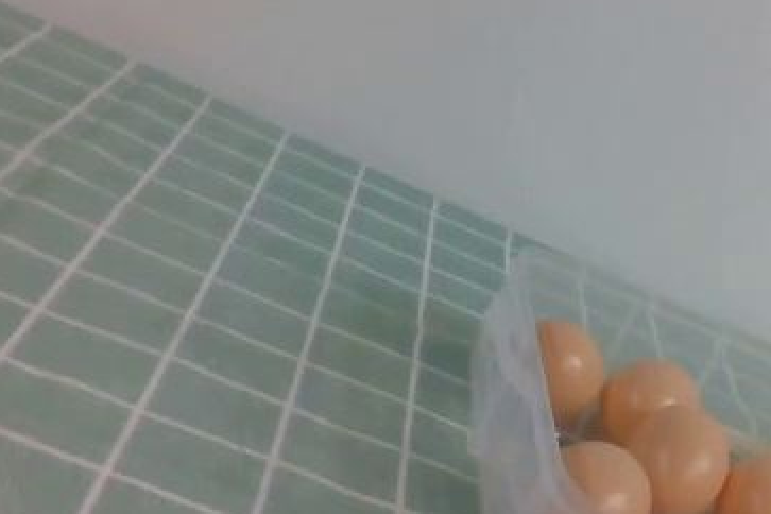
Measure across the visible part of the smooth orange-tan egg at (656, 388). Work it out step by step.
True size: about 4.2 cm
Edges: (602, 416), (687, 373)
Apparent size = sqrt((687 - 602)^2 + (416 - 373)^2) = 95 px
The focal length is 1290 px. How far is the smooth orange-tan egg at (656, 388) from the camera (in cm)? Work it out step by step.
Depth = focal length * true size / apparent size = 1290 * 4.2 / 95 = 57.0 cm
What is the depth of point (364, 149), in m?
0.777
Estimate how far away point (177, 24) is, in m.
0.746
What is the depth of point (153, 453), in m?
0.421
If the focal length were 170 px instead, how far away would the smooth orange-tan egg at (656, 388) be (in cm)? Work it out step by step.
Depth = focal length * true size / apparent size = 170 * 4.2 / 95 = 7.5 cm
